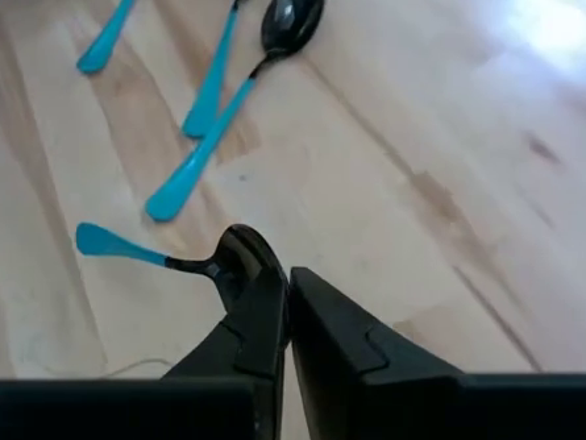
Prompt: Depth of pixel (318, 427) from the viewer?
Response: Seen from the camera, pixel (318, 427) lies at a depth of 0.087 meters.

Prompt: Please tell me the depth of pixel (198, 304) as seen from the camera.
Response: The depth at pixel (198, 304) is 0.219 meters.

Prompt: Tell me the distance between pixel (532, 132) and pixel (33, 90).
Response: The actual distance between pixel (532, 132) and pixel (33, 90) is close to 0.332 meters.

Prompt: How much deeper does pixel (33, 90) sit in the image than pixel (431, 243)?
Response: The front-to-back separation from pixel (431, 243) back to pixel (33, 90) is 0.069 meters.

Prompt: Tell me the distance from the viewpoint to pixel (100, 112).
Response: The distance from the camera to pixel (100, 112) is 0.283 meters.

